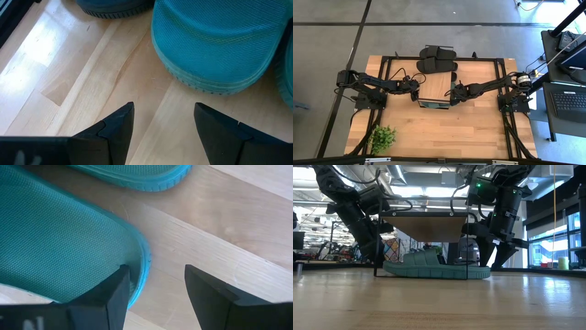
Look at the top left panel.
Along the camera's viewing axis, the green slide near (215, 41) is 10.8 cm out.
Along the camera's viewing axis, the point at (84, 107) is 14.7 cm out.
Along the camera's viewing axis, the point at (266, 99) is 11.1 cm out.
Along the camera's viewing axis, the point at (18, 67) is 18.6 cm out.
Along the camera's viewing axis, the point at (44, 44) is 18.7 cm out.
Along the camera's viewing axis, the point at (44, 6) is 20.9 cm out.
